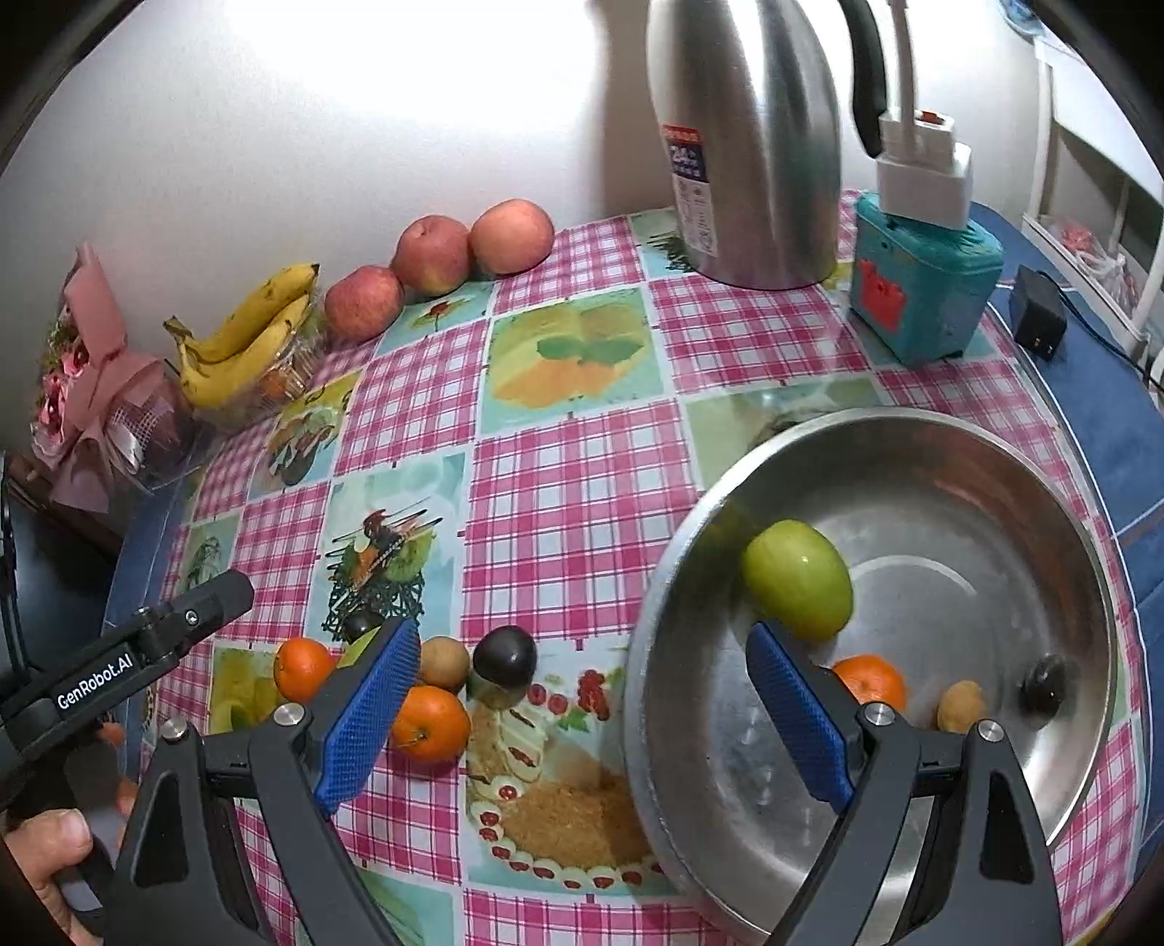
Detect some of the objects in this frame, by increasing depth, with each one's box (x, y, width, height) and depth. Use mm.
green apple: [741, 520, 112, 123], 146 mm
red apple: [470, 199, 84, 77], 325 mm
red apple: [391, 215, 79, 82], 343 mm
yellow banana: [178, 294, 132, 115], 343 mm
yellow banana: [164, 263, 155, 102], 344 mm
red apple: [324, 265, 80, 78], 349 mm

